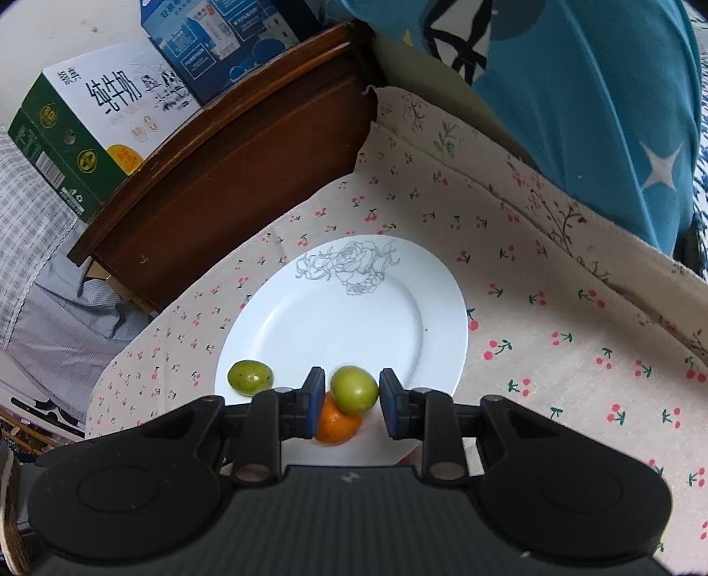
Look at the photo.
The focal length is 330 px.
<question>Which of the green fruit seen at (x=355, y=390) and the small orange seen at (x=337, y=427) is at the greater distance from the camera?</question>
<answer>small orange</answer>
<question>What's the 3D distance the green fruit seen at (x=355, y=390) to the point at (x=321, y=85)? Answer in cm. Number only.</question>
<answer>31.3</answer>
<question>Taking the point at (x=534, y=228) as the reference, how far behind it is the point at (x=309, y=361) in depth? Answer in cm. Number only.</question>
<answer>6.3</answer>
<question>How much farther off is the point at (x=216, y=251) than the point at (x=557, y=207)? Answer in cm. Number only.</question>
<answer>28.3</answer>
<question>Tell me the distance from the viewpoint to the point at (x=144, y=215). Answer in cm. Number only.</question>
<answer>35.5</answer>
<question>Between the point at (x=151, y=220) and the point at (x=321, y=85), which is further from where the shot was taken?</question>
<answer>point at (x=151, y=220)</answer>
